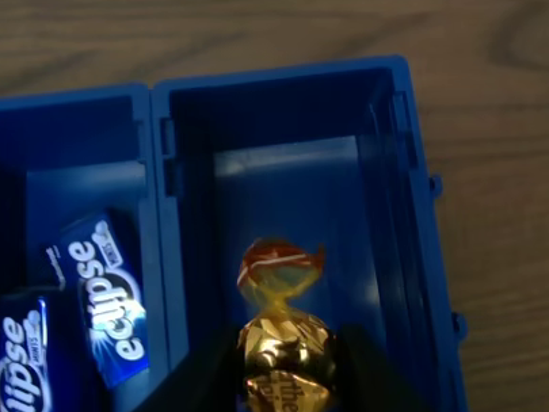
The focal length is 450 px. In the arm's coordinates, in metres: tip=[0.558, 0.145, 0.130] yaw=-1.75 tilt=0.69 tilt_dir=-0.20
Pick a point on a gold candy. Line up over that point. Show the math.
Gold candy: pixel (286, 344)
Spot straight below the gripper: (296, 323)
Offset right in the image ≈ -0.002 m
Offset up in the image ≈ -0.002 m
Image right, in the arm's axes = (cos(yaw), sin(yaw)) = (cos(-1.75), sin(-1.75)) = (-0.178, -0.984)
Image up, in the arm's axes = (-sin(yaw), cos(yaw)) = (0.984, -0.178)
Move = offset right × image right + offset up × image up = -0.002 × (-0.178, -0.984) + (-0.002) × (0.984, -0.178) = (-0.002, 0.002) m
New position = tip + move = (0.558, 0.145) + (-0.002, 0.002) = (0.556, 0.147) m
Length of the move = √((-0.002)² + 0.002²) = 0.003 m
Lined up already (within 0.02 m)? 0.003 < 0.02, so yes
